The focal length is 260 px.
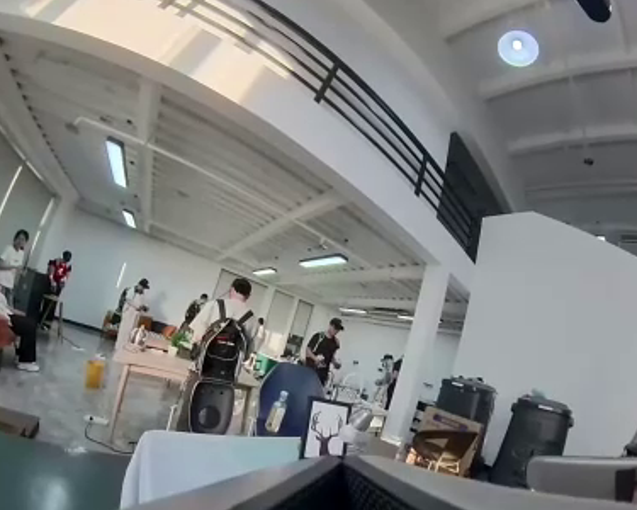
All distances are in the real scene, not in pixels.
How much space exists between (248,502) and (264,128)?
6.875ft

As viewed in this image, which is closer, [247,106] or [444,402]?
[247,106]

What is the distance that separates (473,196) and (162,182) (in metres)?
4.703

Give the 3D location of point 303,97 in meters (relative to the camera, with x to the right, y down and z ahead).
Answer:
(-0.128, -1.235, 1.979)

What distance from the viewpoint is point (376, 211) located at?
7.939 feet

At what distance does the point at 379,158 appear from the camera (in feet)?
7.827

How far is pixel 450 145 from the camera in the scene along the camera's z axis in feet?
11.743

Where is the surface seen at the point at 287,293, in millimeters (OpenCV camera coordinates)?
(-644, 781, 5329)

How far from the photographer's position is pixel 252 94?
175.5 centimetres

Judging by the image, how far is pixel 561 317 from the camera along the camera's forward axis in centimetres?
216.7

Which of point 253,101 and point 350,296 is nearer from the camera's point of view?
point 253,101

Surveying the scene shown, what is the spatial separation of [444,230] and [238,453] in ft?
10.010

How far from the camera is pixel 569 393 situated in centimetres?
171.1

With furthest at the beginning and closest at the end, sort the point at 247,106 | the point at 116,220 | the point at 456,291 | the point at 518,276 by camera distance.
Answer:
1. the point at 116,220
2. the point at 456,291
3. the point at 518,276
4. the point at 247,106

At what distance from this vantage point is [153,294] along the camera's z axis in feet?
15.021

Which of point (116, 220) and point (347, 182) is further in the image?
point (116, 220)

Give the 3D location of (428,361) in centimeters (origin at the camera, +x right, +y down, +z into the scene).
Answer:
(129.0, 118.7, 262.4)

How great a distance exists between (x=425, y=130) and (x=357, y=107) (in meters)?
1.169

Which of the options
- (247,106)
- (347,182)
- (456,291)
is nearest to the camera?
(247,106)

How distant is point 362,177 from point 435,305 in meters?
1.641

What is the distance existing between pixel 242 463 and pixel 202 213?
14.045ft

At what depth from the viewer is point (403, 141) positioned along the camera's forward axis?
282.3 cm

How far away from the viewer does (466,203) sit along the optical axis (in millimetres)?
3694
